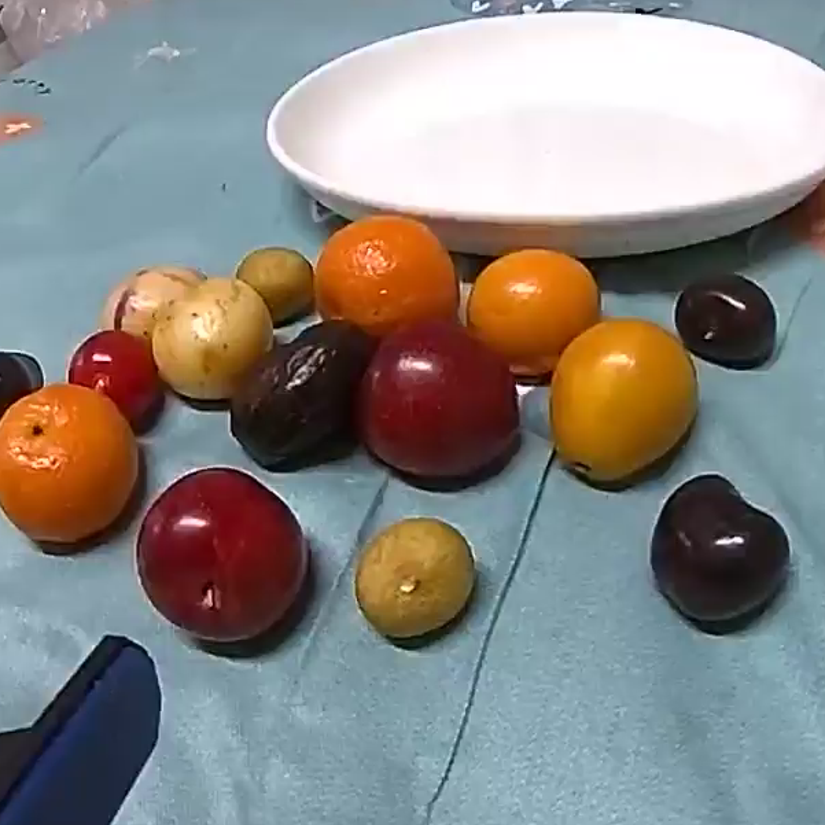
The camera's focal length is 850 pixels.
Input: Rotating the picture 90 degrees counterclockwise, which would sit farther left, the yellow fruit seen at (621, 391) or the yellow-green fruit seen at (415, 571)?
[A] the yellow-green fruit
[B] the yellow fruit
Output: B
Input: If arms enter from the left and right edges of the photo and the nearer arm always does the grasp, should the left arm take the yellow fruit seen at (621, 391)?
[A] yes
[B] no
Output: B
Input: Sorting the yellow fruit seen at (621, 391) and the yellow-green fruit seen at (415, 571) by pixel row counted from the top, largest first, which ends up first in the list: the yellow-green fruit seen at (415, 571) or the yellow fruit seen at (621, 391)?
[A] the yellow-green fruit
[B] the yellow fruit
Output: A
